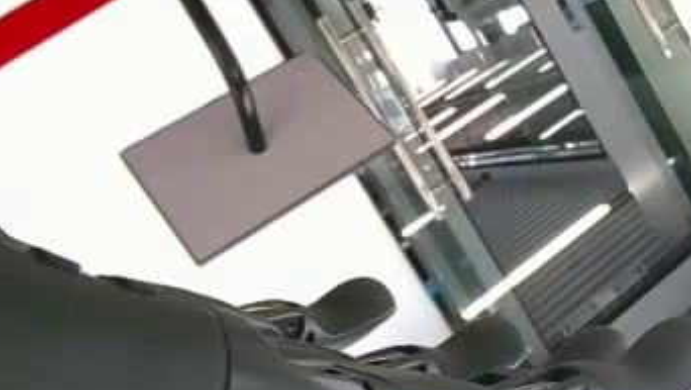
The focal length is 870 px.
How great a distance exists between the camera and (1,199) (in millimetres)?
3174

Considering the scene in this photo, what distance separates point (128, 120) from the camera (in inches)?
130.69

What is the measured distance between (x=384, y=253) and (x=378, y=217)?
0.478 ft

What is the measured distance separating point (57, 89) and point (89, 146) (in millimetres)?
224

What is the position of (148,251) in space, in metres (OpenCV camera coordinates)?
(-0.693, 0.199, 3.347)

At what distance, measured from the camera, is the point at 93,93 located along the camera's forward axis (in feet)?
10.752

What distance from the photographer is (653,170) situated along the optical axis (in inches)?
161.26

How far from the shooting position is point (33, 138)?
126.38 inches

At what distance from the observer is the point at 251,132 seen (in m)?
1.175

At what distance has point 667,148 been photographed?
3938 mm

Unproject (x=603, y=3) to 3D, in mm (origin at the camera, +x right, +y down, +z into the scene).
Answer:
(1159, -865, 3765)

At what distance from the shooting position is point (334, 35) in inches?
119.93

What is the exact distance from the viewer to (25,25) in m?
1.008

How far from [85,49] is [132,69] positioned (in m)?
0.168

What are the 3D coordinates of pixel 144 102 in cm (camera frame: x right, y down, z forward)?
(-71.6, -34.5, 333.7)
